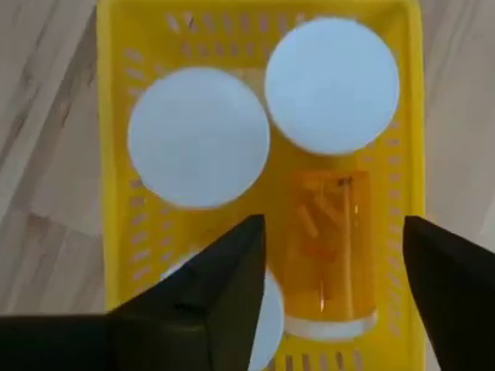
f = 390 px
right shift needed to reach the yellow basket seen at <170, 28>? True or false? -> false
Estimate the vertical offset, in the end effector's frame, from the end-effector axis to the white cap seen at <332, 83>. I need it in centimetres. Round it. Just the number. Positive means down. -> -4
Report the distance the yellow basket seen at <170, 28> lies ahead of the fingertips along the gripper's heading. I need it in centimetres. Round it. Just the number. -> 6
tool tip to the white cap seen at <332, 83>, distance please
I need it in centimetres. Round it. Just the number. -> 5
